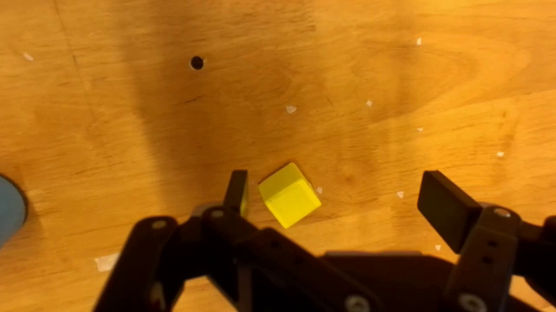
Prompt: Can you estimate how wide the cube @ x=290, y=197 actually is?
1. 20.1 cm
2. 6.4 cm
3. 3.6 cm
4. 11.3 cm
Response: 3

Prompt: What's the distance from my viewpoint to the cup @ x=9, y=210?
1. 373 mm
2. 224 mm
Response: 2

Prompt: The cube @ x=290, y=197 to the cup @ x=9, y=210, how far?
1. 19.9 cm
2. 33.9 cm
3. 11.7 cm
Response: 1

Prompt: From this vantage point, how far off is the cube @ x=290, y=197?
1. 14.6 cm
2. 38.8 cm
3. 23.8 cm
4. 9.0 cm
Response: 3

